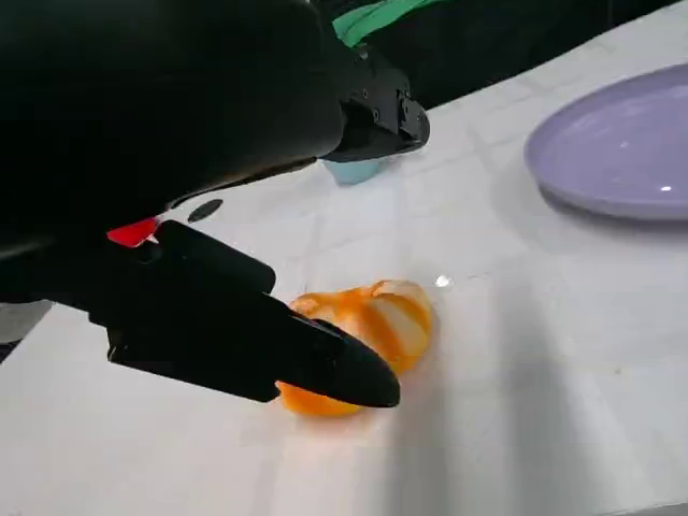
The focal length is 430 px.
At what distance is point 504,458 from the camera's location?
7.52 inches

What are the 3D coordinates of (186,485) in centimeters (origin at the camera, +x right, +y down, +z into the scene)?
(-9.8, 13.7, 25.3)

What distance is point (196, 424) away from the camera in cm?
29.1

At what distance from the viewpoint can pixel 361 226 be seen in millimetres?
414

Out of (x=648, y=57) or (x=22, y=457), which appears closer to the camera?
(x=22, y=457)

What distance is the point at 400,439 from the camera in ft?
0.720

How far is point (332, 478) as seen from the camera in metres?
0.218

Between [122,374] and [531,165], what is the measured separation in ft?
1.273

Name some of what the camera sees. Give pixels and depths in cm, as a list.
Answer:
- bread (371, 321): 23.9 cm

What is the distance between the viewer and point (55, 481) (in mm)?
304

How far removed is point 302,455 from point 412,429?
6.4cm

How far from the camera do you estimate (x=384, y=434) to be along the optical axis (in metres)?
0.225

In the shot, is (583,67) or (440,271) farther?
(583,67)

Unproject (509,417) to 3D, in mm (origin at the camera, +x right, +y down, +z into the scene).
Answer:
(78, 77, 205)

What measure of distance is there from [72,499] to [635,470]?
332 mm

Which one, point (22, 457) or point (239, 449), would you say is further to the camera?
point (22, 457)

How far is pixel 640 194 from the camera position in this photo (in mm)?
279

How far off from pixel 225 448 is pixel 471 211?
0.848 ft
